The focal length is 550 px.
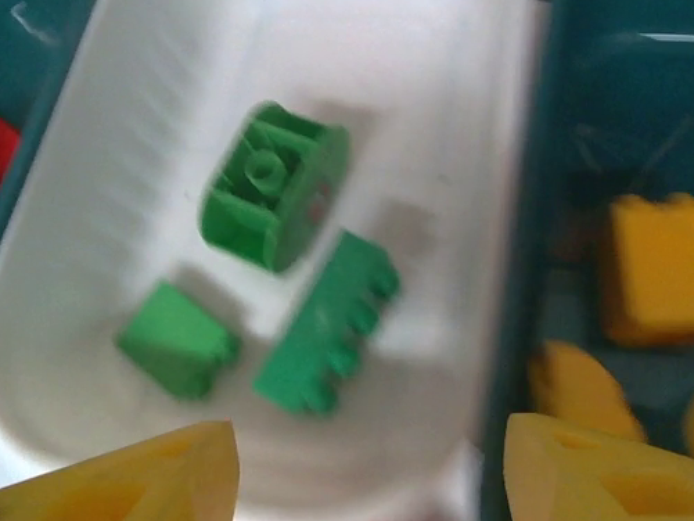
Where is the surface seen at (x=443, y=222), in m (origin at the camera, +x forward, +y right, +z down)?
(0.220, 0.039, -0.015)

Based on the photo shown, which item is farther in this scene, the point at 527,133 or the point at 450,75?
the point at 450,75

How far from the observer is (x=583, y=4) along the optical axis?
0.202 m

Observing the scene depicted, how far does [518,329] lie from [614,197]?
0.099m

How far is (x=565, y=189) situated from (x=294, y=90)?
0.129 metres

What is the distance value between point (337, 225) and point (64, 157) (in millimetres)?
106

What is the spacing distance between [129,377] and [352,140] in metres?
0.136

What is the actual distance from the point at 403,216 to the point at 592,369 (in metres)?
0.095

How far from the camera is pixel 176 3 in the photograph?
24.4 centimetres

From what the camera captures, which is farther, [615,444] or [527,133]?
[527,133]

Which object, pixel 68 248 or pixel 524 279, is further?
pixel 68 248

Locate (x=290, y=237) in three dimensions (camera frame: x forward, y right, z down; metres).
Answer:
(0.200, -0.021, -0.008)

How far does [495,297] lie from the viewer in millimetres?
143

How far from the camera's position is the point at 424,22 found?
25.0 centimetres

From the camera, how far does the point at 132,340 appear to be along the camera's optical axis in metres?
0.213

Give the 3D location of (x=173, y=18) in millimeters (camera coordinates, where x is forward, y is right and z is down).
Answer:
(245, -78, -109)

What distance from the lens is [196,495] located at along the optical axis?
0.074 metres

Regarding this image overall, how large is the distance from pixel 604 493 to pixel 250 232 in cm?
15.5

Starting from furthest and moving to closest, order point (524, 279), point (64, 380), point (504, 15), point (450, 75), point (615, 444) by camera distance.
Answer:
point (450, 75) > point (64, 380) > point (504, 15) > point (524, 279) > point (615, 444)

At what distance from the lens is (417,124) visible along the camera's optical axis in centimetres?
23.7

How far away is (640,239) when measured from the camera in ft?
0.560

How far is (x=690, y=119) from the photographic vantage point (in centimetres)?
21.1

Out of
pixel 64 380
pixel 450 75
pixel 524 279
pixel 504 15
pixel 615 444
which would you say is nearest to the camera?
pixel 615 444
